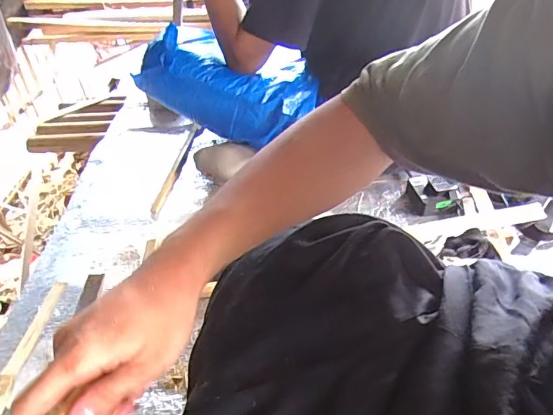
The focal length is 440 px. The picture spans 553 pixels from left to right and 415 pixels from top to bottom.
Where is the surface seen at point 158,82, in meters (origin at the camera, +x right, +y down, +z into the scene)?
(-0.209, -0.221, 0.773)

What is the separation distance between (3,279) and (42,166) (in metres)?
0.615

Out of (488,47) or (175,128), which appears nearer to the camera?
(488,47)

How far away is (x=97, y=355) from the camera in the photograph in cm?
26.0

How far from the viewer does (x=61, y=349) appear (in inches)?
10.25

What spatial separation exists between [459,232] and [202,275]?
0.542 meters

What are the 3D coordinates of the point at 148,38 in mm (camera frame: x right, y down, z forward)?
(-492, -648, 1674)

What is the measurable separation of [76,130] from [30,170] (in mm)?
774

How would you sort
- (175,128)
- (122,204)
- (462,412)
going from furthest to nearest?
1. (175,128)
2. (122,204)
3. (462,412)

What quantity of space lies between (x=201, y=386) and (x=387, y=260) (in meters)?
0.199

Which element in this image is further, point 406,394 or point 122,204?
point 122,204

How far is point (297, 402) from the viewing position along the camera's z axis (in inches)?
13.54

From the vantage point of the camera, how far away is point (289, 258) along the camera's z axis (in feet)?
1.321

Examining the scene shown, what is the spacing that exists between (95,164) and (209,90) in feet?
1.153

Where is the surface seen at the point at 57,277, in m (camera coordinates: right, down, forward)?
(-0.352, 0.113, 0.693)

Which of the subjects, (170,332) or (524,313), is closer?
(170,332)

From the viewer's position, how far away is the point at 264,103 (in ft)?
2.619

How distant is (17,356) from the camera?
495mm

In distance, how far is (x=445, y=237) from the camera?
0.697 metres

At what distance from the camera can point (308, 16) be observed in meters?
0.772

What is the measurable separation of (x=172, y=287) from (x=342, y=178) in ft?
0.568

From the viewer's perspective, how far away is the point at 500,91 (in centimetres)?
28.8

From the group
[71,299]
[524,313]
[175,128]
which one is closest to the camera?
[524,313]
